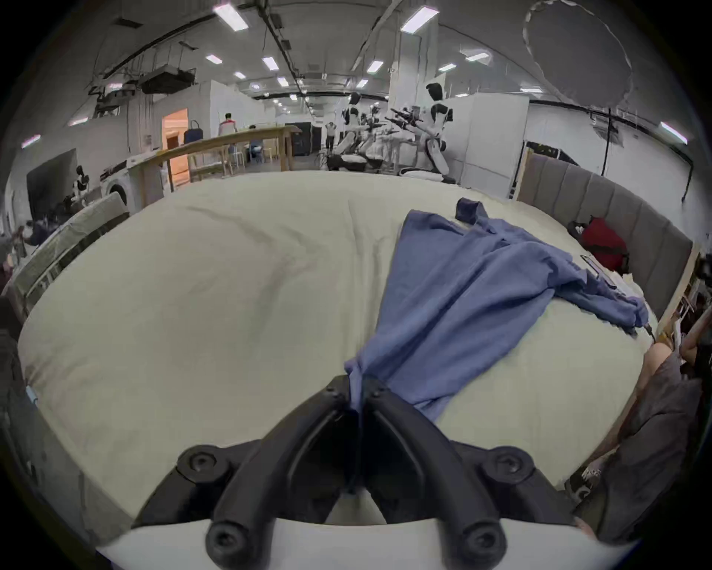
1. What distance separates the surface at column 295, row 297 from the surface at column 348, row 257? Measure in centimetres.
Around 9.1 centimetres.
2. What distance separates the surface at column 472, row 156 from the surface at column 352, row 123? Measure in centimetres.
Around 201.3 centimetres.
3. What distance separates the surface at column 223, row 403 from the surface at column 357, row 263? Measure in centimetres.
Around 19.7 centimetres.
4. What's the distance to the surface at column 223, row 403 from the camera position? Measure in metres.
Around 0.107 metres.
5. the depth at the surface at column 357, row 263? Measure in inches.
Around 9.7 inches.
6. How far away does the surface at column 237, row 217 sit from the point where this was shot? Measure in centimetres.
Around 36.6 centimetres.
